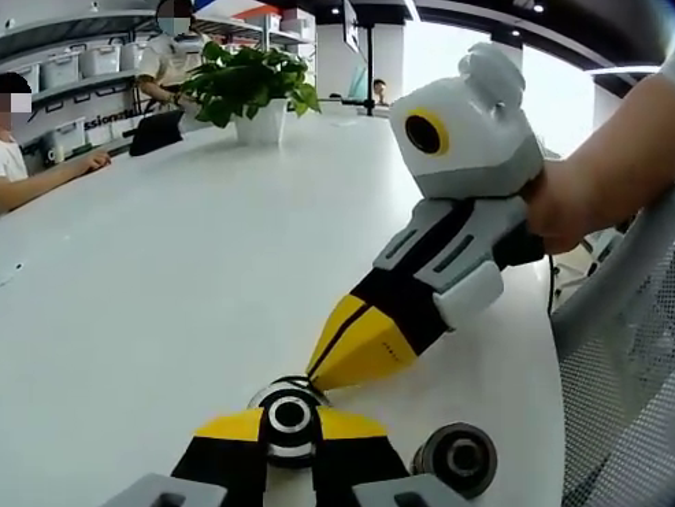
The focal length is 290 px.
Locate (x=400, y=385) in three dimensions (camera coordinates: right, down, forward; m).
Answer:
(0.038, 0.076, 0.154)

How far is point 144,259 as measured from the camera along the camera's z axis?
24.5cm

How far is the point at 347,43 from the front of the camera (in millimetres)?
1496

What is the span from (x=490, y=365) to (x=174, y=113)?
1.076 metres

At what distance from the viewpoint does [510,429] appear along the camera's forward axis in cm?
12.6

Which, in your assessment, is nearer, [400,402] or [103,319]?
[400,402]

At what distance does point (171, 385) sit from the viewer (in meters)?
0.137

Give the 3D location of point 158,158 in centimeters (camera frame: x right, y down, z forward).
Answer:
(-48.9, -28.1, 66.8)

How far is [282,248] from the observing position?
0.272 m

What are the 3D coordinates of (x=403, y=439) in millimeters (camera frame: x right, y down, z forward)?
(37, 94, 125)

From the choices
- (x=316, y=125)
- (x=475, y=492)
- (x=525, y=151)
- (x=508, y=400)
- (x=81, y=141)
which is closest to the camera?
(x=475, y=492)

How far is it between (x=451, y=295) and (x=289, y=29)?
437.2 centimetres

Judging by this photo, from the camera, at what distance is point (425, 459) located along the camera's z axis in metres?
0.099

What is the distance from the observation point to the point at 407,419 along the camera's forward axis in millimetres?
134

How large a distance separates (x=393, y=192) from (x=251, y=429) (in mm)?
398

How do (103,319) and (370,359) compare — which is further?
(103,319)

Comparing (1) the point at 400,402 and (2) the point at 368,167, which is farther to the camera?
(2) the point at 368,167

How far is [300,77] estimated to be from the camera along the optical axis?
64.5cm

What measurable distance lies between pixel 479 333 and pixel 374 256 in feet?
0.391

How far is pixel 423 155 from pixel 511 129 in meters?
0.052

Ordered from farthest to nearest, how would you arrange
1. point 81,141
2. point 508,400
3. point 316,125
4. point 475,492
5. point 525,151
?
point 81,141 > point 316,125 > point 508,400 > point 525,151 > point 475,492

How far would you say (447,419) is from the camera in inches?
5.28

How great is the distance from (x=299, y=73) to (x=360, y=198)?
46.3cm
